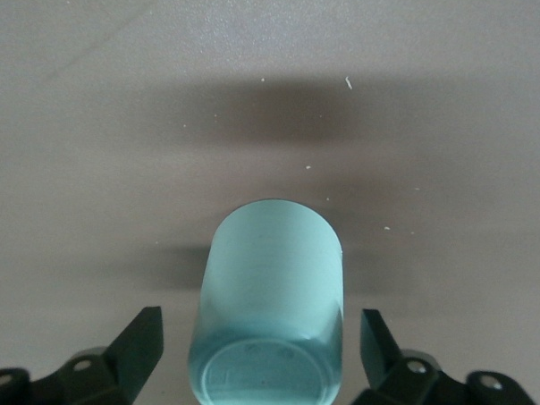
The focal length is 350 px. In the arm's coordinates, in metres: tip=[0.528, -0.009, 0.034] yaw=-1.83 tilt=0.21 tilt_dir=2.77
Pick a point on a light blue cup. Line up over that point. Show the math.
Light blue cup: pixel (266, 344)
Going straight down, the gripper lands at: (265, 317)
Gap right in the picture: about 0.004 m
Gap up in the picture: about 0.026 m (measured in the arm's xy plane; from this camera angle, the point appears below the landing spot)
Picture right, in the arm's axes = (cos(yaw), sin(yaw)) = (cos(-1.83), sin(-1.83)) = (-0.256, -0.967)
Picture up, in the arm's axes = (-sin(yaw), cos(yaw)) = (0.967, -0.256)
Move = gap right * picture right + gap up * picture up = 0.004 * (-0.256, -0.967) + 0.026 * (0.967, -0.256) = (0.024, -0.011) m
New position = tip + move = (0.528, -0.009) + (0.024, -0.011) = (0.552, -0.020) m
Length of the move = sqrt(0.024^2 + (-0.011)^2) = 0.026 m
Lined up to begin with (within 0.02 m)? 0.026 >= 0.02, so no
